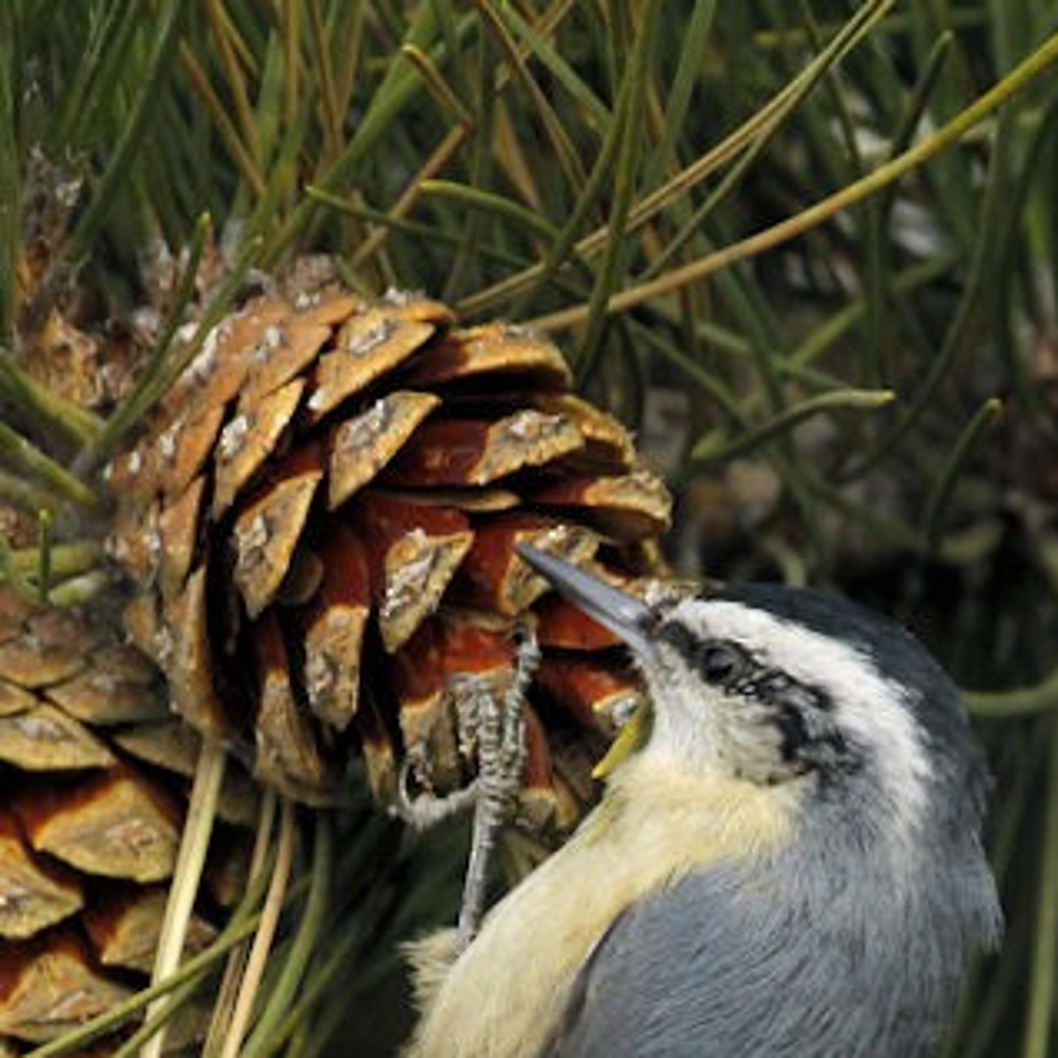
Measured from the camera, the farther of the small pine cone seen at (380, 543) and the spot at pixel (537, 963) is the spot at pixel (537, 963).
Measured from the camera, the farther of the nuthatch and the spot at pixel (347, 331) is the nuthatch.
From the lens, the spot at pixel (111, 504) is about 323 millimeters away.
The distance from the camera to the spot at pixel (830, 993) is 357 millimeters.
From the nuthatch seen at (670, 1049) to the small pine cone seen at (380, 543) it is 63 millimeters.
A string stretched from the spot at pixel (347, 331) to the spot at pixel (830, 993) would measure 73 millimeters.
